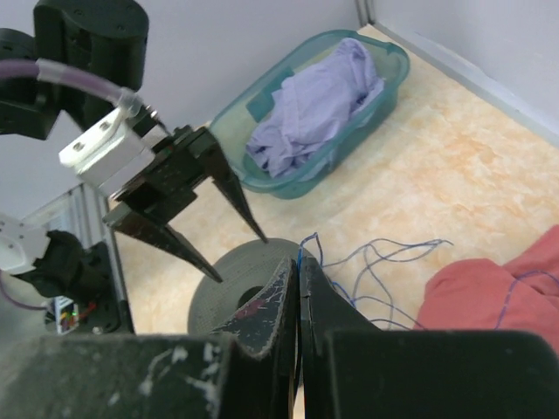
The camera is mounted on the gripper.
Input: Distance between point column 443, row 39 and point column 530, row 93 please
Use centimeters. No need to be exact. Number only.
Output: 21
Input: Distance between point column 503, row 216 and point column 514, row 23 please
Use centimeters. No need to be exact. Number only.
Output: 29
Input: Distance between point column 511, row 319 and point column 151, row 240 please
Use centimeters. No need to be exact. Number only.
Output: 37
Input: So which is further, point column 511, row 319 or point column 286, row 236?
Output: point column 286, row 236
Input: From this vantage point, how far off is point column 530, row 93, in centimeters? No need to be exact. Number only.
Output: 57
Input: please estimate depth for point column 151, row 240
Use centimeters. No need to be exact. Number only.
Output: 32
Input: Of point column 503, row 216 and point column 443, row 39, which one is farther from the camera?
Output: point column 443, row 39
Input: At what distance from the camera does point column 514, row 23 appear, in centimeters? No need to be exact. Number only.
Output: 53
